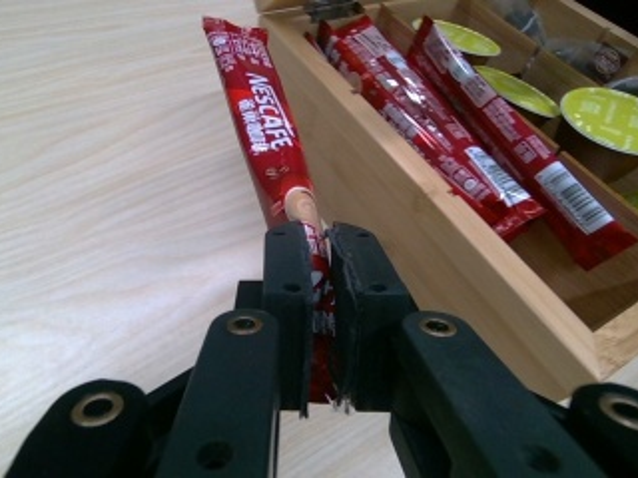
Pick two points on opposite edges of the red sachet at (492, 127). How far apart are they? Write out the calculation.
True size ~ 14.9 cm
Endpoints: (413, 42), (612, 256)
Size in the image = sqrt((612 - 413)**2 + (256 - 42)**2) = 292 px
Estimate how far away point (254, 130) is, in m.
0.116
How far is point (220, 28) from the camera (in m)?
0.163
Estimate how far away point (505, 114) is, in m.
0.206
